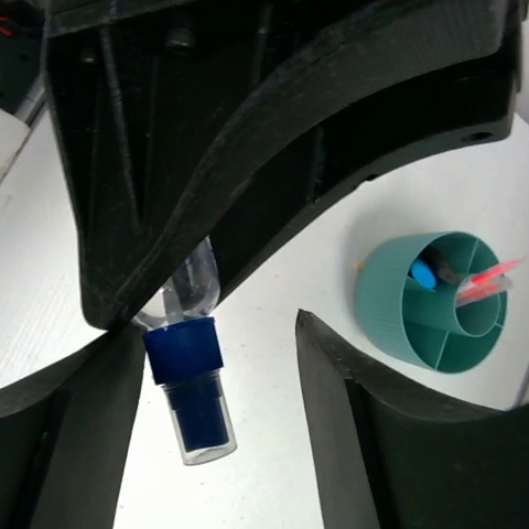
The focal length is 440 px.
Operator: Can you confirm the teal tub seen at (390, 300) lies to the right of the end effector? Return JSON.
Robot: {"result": true}
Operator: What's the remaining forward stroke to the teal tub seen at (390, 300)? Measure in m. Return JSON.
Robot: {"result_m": 0.171}
